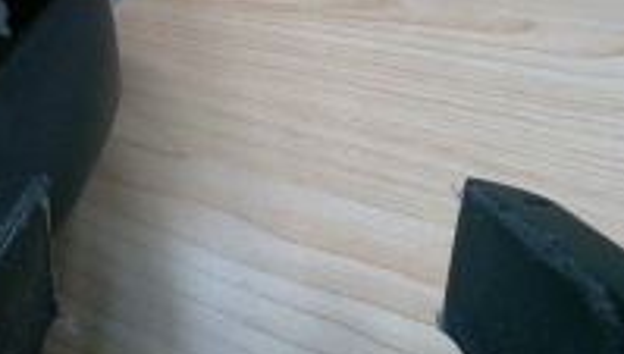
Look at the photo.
**Question:** So which is further, the spot at pixel (569, 173) or the spot at pixel (133, 4)?
**Answer:** The spot at pixel (133, 4)

**Question:** How far does the camera sit from the spot at pixel (64, 64)? In centimeters, please.
**Answer:** Roughly 16.6 cm

**Question:** How far is the spot at pixel (578, 36) from me, looking through this camera? In centimeters, please.
**Answer:** Roughly 24.9 cm

**Question:** Check which of the spot at pixel (456, 79) and the spot at pixel (101, 317) is farther from the camera.
**Answer:** The spot at pixel (456, 79)

**Question:** What's the z-distance of the spot at pixel (475, 217) from the camera? In centimeters, please.
**Answer:** Roughly 10.2 cm

